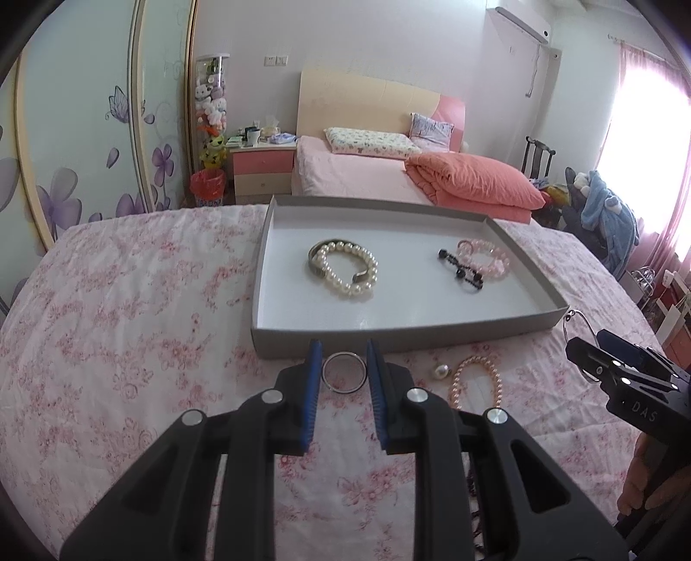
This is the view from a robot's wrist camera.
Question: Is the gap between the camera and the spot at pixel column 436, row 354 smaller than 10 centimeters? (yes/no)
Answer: No

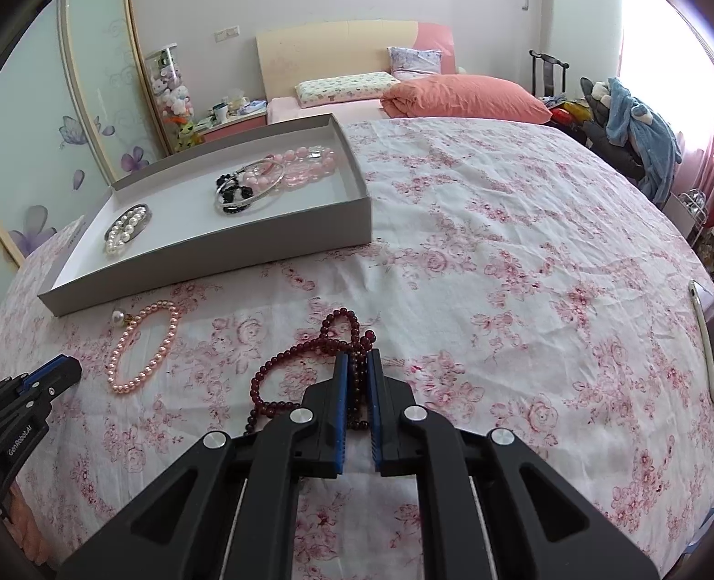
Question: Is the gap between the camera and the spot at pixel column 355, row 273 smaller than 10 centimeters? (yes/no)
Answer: No

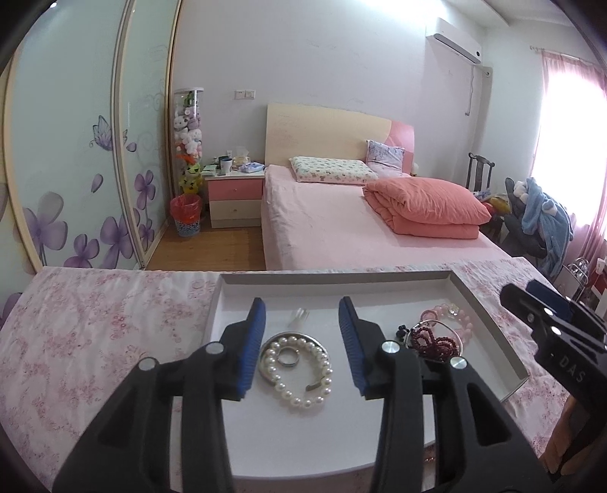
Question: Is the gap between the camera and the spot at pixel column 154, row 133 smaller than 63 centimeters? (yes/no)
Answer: No

